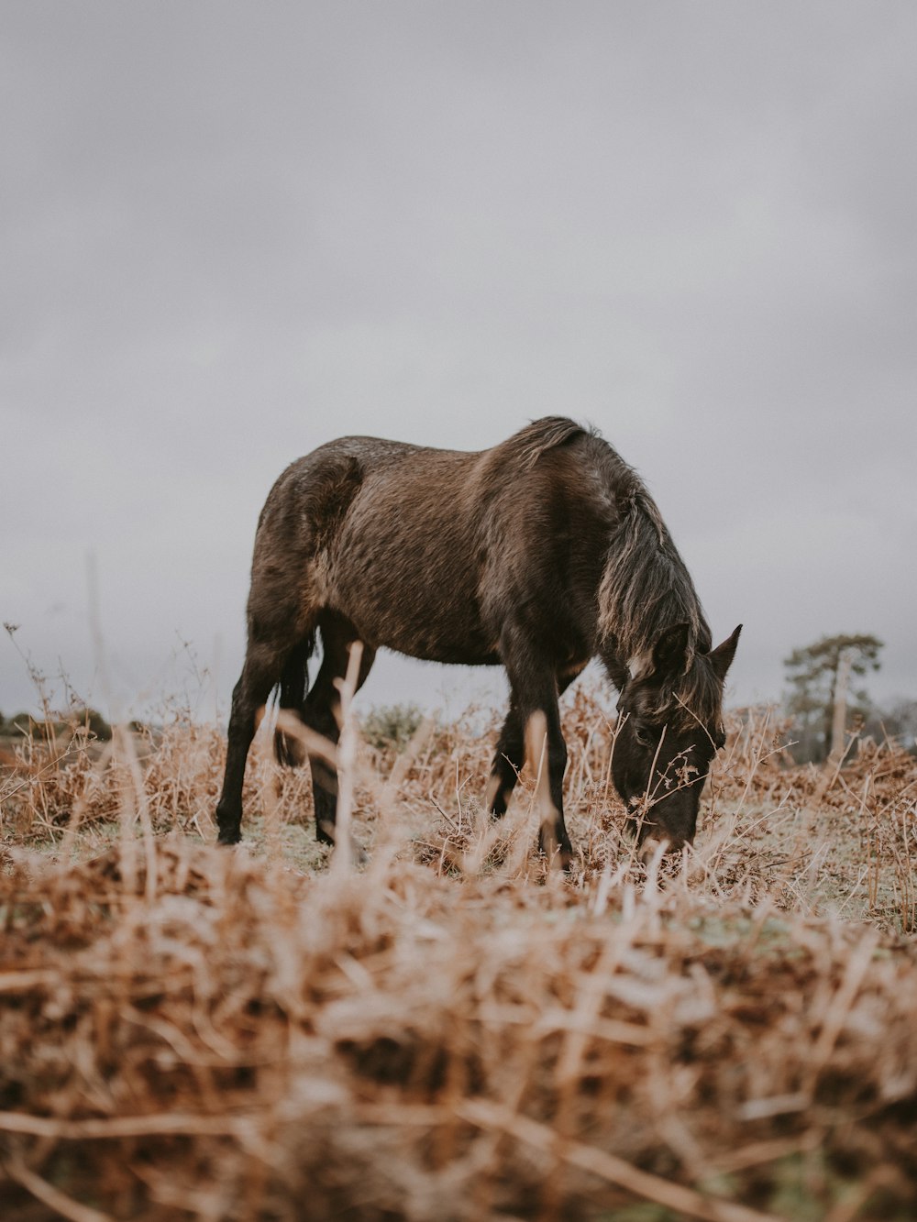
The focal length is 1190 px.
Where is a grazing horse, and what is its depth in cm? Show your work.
Pixel: (484, 600)
Opposite edges: (257, 553), (726, 670)
Size in the image = √((726 − 257)² + (670 − 553)²) = 483 px
True size ≈ 136.0 cm
Distance from the camera = focal length × true size ÷ size in the image = 1190 × 136.0 ÷ 483 = 335.1 cm
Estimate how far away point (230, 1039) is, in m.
1.466
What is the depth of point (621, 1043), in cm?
145.5
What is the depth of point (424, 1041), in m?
1.429
